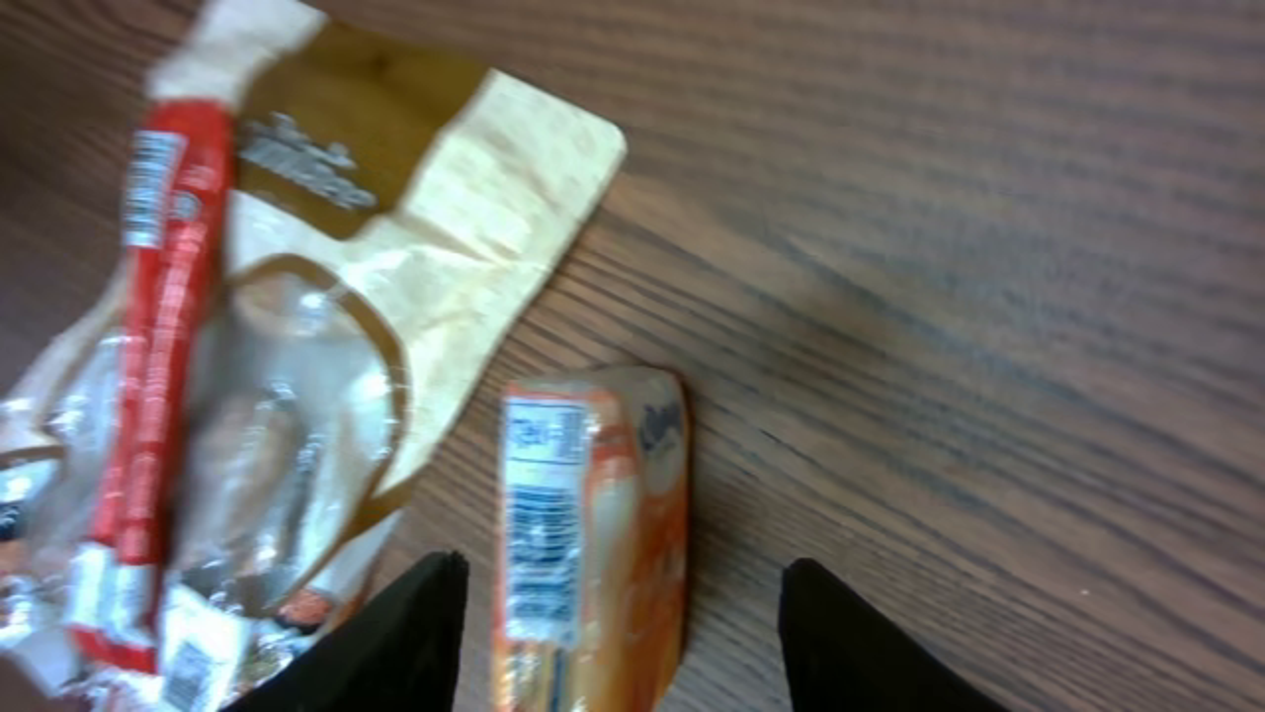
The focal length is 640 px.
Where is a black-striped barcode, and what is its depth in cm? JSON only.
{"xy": [155, 145], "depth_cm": 17.6}
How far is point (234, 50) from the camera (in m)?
0.20
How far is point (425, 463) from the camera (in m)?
0.18
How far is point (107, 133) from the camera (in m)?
0.23
